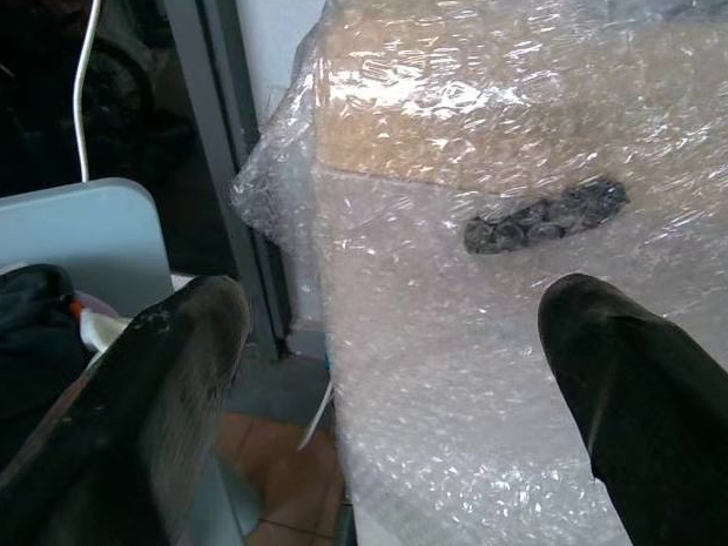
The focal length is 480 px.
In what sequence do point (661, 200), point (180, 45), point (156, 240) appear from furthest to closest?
1. point (180, 45)
2. point (156, 240)
3. point (661, 200)

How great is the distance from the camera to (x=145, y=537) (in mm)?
62

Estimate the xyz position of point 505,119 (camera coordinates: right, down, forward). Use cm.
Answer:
(4.7, -5.1, 15.8)

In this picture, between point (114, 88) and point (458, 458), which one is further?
point (114, 88)

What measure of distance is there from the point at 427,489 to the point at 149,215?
0.35 m

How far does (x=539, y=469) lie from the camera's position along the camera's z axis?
216mm

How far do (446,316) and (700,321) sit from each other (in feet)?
0.29

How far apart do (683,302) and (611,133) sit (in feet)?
0.21

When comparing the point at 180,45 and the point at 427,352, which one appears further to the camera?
the point at 180,45

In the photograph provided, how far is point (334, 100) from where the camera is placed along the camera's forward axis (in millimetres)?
180

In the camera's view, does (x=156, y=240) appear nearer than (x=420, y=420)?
No

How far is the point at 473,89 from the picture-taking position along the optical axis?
0.16m

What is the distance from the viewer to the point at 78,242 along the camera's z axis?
1.399 ft

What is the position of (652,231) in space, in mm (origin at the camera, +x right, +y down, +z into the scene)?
(95, -14, 156)

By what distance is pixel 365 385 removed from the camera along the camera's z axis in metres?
0.24

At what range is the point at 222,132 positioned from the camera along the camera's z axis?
2.423 ft

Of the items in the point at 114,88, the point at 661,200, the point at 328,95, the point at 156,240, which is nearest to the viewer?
the point at 661,200

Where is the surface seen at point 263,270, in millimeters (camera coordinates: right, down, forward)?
(-171, -4, 820)

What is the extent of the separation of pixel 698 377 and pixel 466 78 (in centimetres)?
12.5

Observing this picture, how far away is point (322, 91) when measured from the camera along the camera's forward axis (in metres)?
0.18

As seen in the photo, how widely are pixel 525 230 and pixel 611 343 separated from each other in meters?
0.10

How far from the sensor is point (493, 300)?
18.5 centimetres
